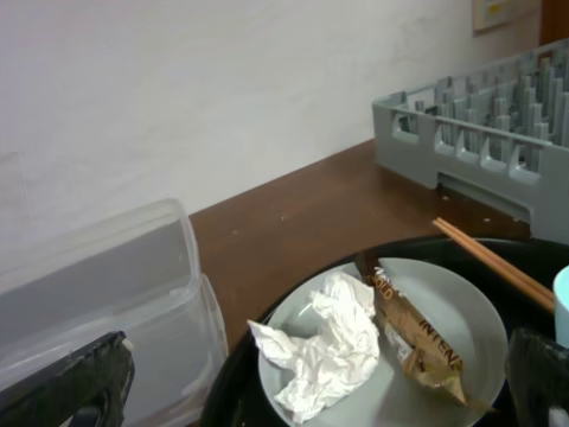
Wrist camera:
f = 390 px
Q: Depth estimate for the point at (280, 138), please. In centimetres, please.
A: 67 centimetres
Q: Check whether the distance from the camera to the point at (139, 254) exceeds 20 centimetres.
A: yes
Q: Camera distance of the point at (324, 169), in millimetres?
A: 679 millimetres
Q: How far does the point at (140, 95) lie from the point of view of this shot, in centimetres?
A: 56 centimetres
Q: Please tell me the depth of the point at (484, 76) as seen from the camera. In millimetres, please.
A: 635 millimetres
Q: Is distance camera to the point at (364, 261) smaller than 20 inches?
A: yes
